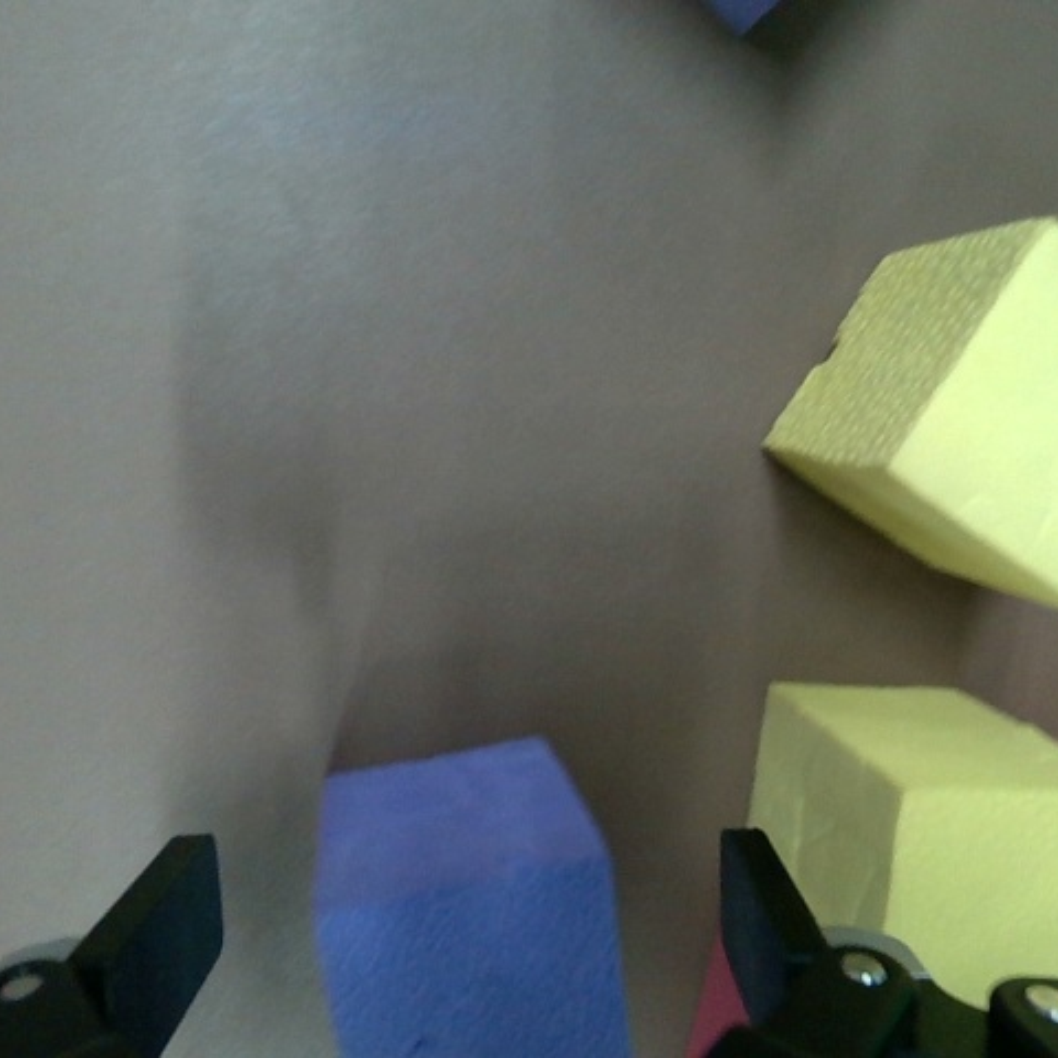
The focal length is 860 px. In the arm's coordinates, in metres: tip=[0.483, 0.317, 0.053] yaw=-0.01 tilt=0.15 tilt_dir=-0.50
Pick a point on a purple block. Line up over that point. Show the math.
Purple block: pixel (466, 891)
Going straight down, the gripper lands at: (454, 728)
Error right in the picture ≈ -0.001 m
Error up in the picture ≈ -0.009 m
Picture right, in the arm's axes = (cos(yaw), sin(yaw)) = (cos(-0.01), sin(-0.01)) = (1.000, -0.010)
Picture up, in the arm's axes = (-sin(yaw), cos(yaw)) = (0.010, 1.000)
Move = error right × picture right + error up × picture up = -0.001 × (1.000, -0.010) + (-0.009) × (0.010, 1.000) = (-0.001, -0.009) m
New position = tip + move = (0.483, 0.317) + (-0.001, -0.009) = (0.482, 0.308) m
Distance to move = √((-0.001)² + (-0.009)²) = 0.009 m
Lined up before the move (within 0.02 m)? 0.009 < 0.02, so yes
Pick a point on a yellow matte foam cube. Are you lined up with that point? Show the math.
Yellow matte foam cube: pixel (1015, 408)
Going straight down, the gripper lands at: (454, 728)
Error right in the picture ≈ 0.111 m
Error up in the picture ≈ 0.081 m
Picture right, in the arm's axes = (cos(yaw), sin(yaw)) = (cos(-0.01), sin(-0.01)) = (1.000, -0.010)
Picture up, in the arm's axes = (-sin(yaw), cos(yaw)) = (0.010, 1.000)
Move = error right × picture right + error up × picture up = 0.111 × (1.000, -0.010) + 0.081 × (0.010, 1.000) = (0.112, 0.080) m
New position = tip + move = (0.483, 0.317) + (0.112, 0.080) = (0.595, 0.397) m
Distance to move = √(0.112² + 0.080²) = 0.138 m
Lined up (within 0.02 m)? 0.138 ≥ 0.02, so no
